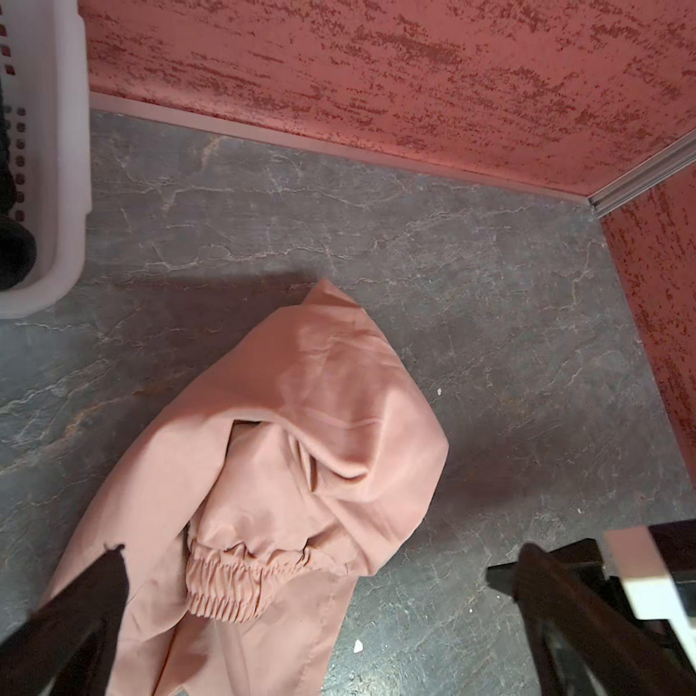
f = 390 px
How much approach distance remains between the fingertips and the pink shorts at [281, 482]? ~11 cm
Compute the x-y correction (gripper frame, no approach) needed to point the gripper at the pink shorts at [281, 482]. left: 2 cm; down: 8 cm
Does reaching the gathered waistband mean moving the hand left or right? left
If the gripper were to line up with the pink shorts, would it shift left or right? left
